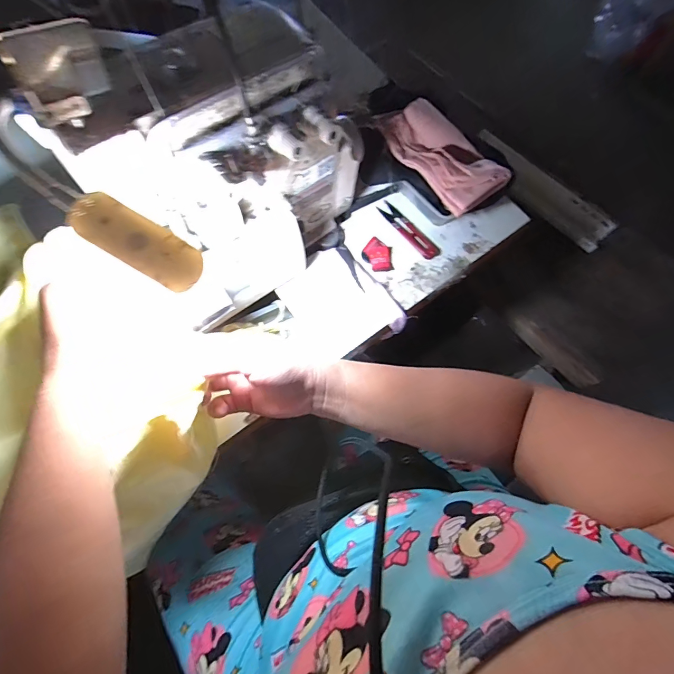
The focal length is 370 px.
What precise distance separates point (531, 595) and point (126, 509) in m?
0.348

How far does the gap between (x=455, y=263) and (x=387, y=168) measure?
154 millimetres

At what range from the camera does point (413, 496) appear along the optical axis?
383mm

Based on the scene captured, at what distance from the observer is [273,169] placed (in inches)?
13.05

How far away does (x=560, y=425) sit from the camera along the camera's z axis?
0.894 ft

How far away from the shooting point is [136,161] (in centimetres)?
25.8

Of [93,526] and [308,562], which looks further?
[308,562]

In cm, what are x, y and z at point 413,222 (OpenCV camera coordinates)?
(10.4, -15.6, 50.5)

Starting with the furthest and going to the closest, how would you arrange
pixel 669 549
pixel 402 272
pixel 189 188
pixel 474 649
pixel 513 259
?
pixel 513 259, pixel 402 272, pixel 189 188, pixel 474 649, pixel 669 549

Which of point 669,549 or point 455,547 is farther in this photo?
point 455,547

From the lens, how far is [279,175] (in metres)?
0.344

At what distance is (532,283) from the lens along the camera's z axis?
2.411 ft

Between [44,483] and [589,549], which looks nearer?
[589,549]

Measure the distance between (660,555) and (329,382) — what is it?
0.721 ft

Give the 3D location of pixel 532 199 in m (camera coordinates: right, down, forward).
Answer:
(0.431, -0.304, 0.814)

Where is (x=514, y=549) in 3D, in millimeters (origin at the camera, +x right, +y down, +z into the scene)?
(97, 116, 208)

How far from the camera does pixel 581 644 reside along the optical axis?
161mm

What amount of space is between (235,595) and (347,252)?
1.419 ft

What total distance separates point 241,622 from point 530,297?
0.694 m

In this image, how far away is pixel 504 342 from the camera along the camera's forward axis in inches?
42.57

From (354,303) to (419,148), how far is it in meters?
0.228

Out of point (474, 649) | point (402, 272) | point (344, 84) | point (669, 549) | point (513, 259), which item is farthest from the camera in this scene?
point (513, 259)

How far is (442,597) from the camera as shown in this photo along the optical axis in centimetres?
21.1
